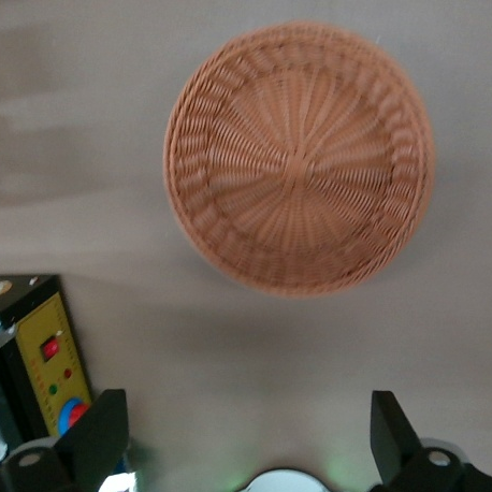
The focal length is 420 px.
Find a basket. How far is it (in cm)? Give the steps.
Position in the image: (299, 158)
Endpoints: (268, 28), (329, 291)
Apparent span = √((329 - 268)² + (291 - 28)²) = 270 px
Actual span ≈ 28.7 cm
Depth = focal length × actual span / apparent span = 420 × 28.7 / 270 = 44.6 cm
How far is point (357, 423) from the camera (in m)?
0.642
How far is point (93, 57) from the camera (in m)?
0.478
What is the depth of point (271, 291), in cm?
50.6
